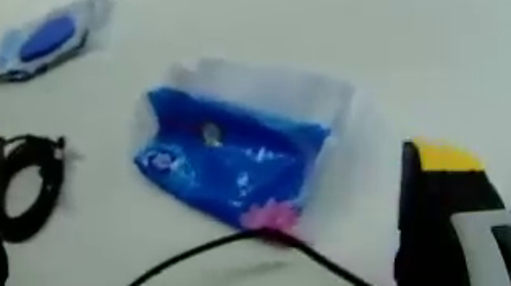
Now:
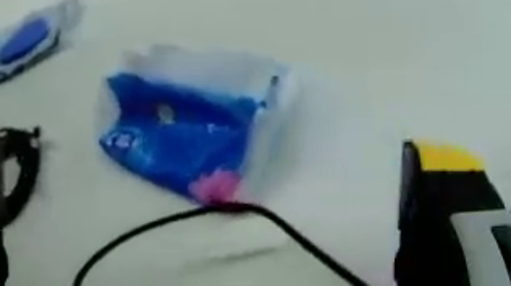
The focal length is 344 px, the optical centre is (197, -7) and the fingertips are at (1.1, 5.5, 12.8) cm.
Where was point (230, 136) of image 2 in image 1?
[286, 164]
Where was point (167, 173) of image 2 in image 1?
[212, 199]
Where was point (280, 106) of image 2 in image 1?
[345, 134]
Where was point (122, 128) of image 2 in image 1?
[160, 146]
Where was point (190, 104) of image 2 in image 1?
[241, 126]
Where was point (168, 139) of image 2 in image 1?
[214, 162]
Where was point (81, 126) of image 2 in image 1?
[113, 140]
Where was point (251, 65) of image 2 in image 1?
[314, 87]
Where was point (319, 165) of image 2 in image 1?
[374, 195]
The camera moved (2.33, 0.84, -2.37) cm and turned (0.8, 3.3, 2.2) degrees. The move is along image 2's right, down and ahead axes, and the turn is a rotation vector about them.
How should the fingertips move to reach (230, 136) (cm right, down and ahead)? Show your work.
In image 1: (286, 164)
Lens distortion: too large to triangulate
Estimated depth ≈ 19.7 cm
Right of the camera ≈ 2.0 cm
Down from the camera ≈ 8.8 cm
Offset = (right, down, depth) - fingertips = (2.0, 8.8, 19.7) - (1.1, 5.5, 12.8) = (0.9, 3.3, 6.9) cm
Between the fingers? no
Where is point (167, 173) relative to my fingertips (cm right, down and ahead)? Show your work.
In image 1: (212, 199)
Lens distortion: too large to triangulate
Estimated depth ≈ 20.1 cm
Right of the camera ≈ -1.9 cm
Down from the camera ≈ 11.8 cm
Offset = (right, down, depth) - fingertips = (-1.9, 11.8, 20.1) - (1.1, 5.5, 12.8) = (-3.0, 6.3, 7.3) cm
Between the fingers? no
